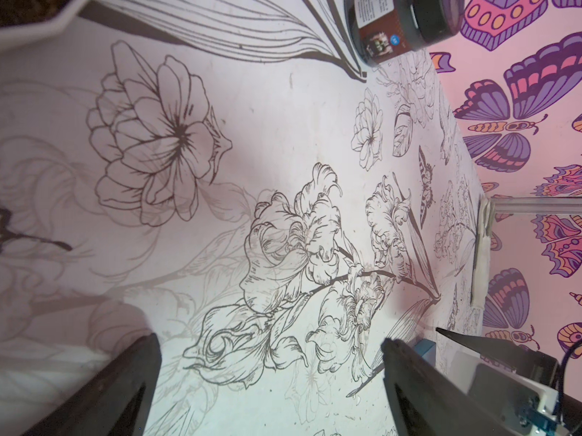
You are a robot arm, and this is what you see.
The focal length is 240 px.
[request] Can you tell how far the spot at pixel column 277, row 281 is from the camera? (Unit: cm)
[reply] Its depth is about 14cm.
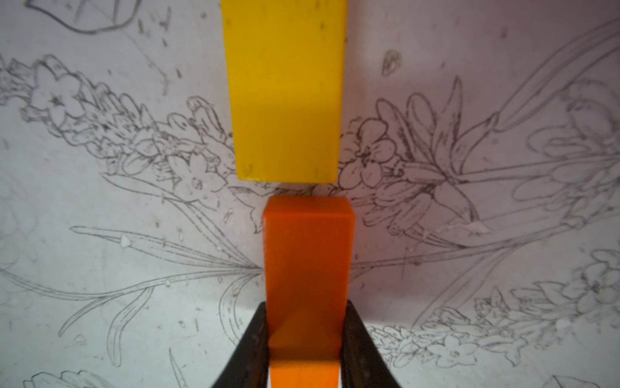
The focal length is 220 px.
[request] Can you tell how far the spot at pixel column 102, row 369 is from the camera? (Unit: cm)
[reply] Its depth is about 13cm.
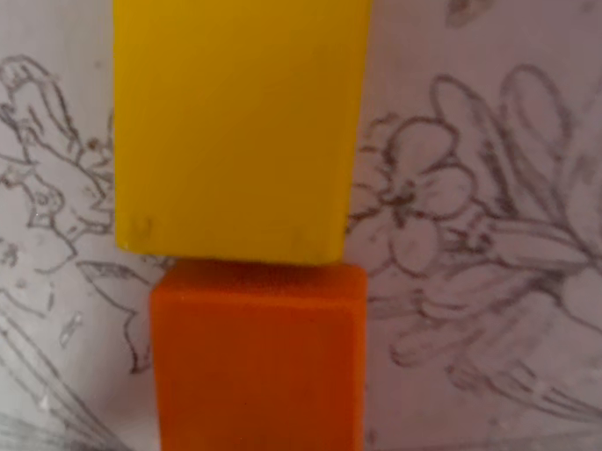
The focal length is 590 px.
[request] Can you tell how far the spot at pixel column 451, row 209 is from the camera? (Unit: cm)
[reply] Its depth is about 9cm.
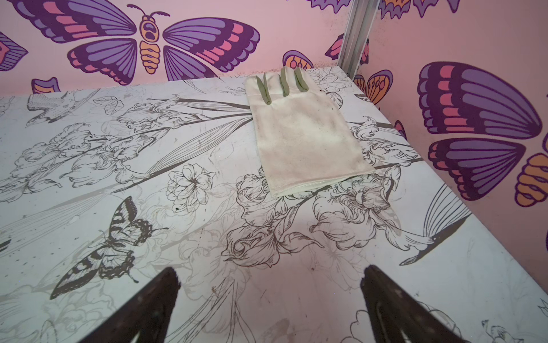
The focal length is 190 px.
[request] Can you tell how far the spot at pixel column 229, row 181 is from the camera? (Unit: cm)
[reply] Its depth is about 24cm.
